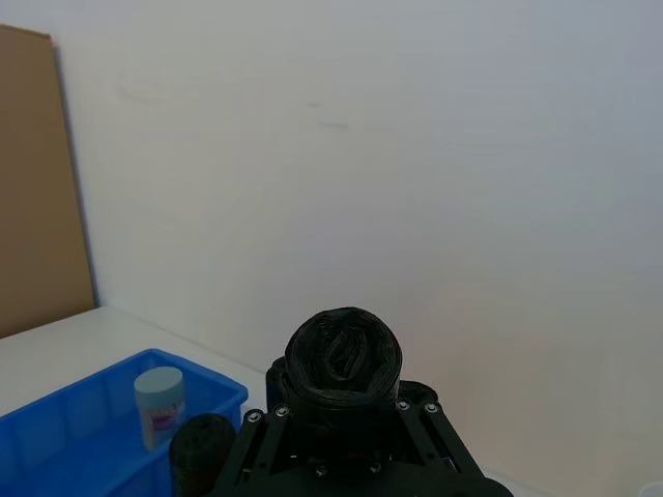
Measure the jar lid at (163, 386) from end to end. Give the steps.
Physical span ~ 4.7 cm
Endpoints: (135, 390), (182, 384)
Span in pixels = sqrt((182 - 135)**2 + (390 - 384)**2) = 47 px
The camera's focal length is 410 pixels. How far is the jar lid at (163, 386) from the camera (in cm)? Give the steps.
Distance = focal length * physical span / span in pixels = 410 * 4.7 / 47 = 41.0 cm
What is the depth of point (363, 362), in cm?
13.4
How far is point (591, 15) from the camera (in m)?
0.298
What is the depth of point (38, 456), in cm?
42.1
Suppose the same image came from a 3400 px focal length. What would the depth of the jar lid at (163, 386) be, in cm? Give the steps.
Distance = focal length * physical span / span in pixels = 3400 * 4.7 / 47 = 340.0 cm
